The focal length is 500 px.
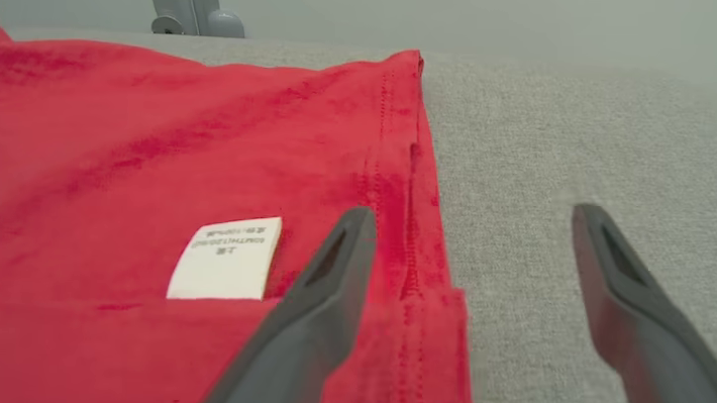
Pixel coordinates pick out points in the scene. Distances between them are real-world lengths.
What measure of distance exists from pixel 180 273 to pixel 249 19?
1.764ft

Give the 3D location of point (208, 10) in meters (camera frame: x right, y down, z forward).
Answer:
(-0.176, -0.228, 0.626)

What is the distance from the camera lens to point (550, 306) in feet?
0.557

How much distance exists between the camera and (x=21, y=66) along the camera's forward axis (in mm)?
255

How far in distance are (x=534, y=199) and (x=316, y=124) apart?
0.105 meters

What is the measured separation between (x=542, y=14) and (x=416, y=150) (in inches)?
19.08

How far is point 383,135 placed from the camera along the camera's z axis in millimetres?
226

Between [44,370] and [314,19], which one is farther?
[314,19]

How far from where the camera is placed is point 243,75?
0.267 meters

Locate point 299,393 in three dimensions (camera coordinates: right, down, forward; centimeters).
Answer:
(-0.8, 2.7, 7.4)

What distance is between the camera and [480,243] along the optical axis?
0.191 metres

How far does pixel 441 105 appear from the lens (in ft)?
0.879

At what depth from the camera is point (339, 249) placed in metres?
0.095

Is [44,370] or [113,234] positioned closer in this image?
[44,370]

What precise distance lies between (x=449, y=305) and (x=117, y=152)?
0.462 ft

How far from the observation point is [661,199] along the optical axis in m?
0.216

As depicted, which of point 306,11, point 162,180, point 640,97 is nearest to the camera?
point 162,180

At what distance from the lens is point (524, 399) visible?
0.146 metres

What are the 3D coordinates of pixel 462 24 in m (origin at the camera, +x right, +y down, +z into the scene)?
(0.131, -0.226, 0.617)

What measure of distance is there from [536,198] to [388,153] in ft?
0.225

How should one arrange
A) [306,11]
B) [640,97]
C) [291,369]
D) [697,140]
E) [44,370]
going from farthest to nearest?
[306,11]
[640,97]
[697,140]
[44,370]
[291,369]

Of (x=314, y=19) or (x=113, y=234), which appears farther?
(x=314, y=19)

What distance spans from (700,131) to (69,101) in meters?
0.333
